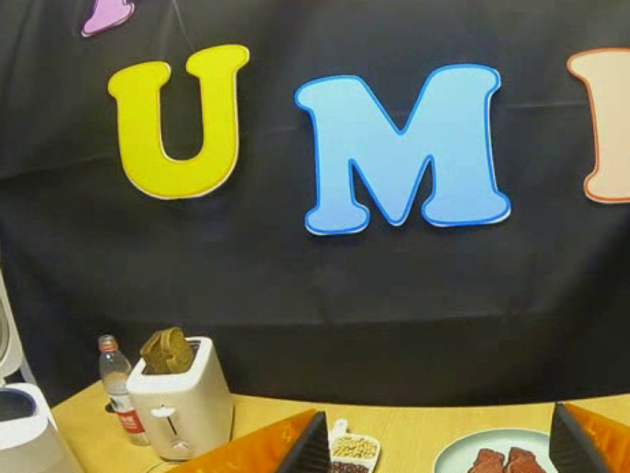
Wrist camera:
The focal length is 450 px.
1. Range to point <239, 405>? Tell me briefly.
Judging by eye, point <239, 405> is 0.809 meters from the camera.
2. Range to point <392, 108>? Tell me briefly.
Judging by eye, point <392, 108> is 0.674 meters from the camera.
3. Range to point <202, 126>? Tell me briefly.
Judging by eye, point <202, 126> is 0.788 meters from the camera.
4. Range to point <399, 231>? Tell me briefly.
Judging by eye, point <399, 231> is 0.701 meters from the camera.
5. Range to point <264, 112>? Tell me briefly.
Judging by eye, point <264, 112> is 0.744 meters from the camera.
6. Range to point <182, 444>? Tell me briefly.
Judging by eye, point <182, 444> is 0.586 meters from the camera.
